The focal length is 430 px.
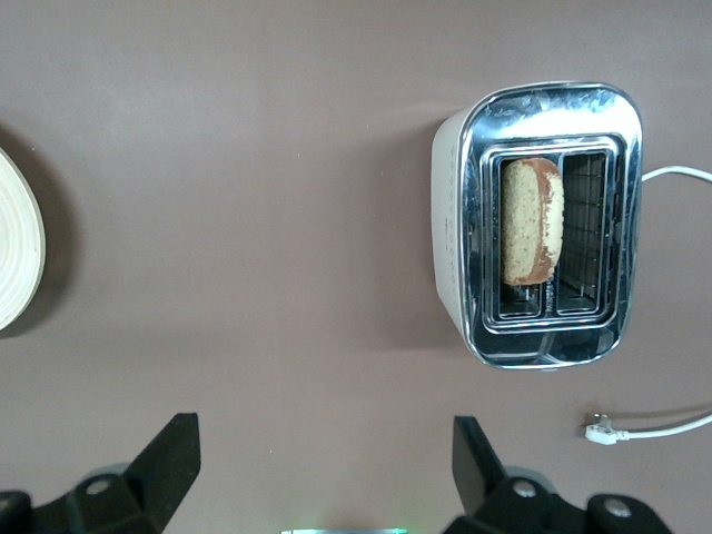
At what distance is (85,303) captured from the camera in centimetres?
57.3

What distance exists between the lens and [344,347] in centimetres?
58.5

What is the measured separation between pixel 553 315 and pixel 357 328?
10.40 inches

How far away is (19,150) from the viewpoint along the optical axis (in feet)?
1.735

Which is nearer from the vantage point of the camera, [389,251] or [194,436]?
[194,436]

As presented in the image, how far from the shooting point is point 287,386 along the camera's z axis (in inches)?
23.57

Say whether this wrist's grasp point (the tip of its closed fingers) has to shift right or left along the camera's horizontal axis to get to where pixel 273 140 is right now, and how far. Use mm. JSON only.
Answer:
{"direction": "left", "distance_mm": 94}

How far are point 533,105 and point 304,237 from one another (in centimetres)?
30.9

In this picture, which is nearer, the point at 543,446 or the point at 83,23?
the point at 83,23

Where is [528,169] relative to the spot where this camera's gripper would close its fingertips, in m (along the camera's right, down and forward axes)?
(0.148, -0.140, 0.183)

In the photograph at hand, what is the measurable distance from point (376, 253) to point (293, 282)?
0.378 feet

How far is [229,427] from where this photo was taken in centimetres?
61.4

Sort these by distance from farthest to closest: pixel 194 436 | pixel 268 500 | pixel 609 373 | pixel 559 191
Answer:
pixel 268 500, pixel 609 373, pixel 559 191, pixel 194 436

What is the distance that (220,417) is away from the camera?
61.0cm

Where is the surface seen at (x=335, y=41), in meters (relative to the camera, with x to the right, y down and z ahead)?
(-0.028, -0.265, 0.499)

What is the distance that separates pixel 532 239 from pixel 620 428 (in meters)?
0.437

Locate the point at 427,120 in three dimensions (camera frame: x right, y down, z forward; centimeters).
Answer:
(8.3, -17.9, 51.8)

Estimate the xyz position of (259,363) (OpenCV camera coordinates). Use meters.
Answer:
(-0.136, 0.130, 0.591)

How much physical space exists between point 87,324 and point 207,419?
8.26 inches

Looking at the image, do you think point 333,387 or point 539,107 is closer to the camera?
point 539,107

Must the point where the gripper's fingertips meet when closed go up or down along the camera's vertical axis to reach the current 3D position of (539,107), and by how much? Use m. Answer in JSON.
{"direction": "up", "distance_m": 0.189}

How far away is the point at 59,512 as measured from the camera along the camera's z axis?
100 millimetres

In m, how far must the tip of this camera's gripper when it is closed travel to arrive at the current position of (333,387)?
0.448

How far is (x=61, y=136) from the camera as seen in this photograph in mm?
524

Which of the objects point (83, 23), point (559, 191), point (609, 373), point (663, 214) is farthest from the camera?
point (609, 373)

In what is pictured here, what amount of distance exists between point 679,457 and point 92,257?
0.869 metres

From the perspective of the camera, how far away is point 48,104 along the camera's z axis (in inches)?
20.31
